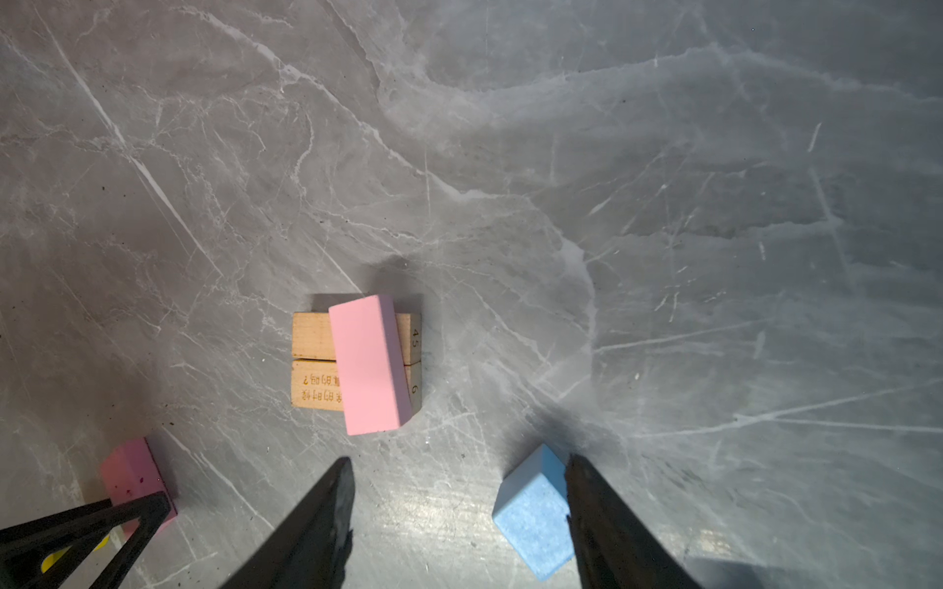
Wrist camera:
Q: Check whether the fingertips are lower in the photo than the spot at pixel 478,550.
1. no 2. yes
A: 1
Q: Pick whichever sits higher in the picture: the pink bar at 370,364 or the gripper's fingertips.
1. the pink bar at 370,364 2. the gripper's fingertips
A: 1
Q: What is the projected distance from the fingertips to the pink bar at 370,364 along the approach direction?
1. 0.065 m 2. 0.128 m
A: 1
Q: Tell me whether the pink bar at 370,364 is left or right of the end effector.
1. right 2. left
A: 2
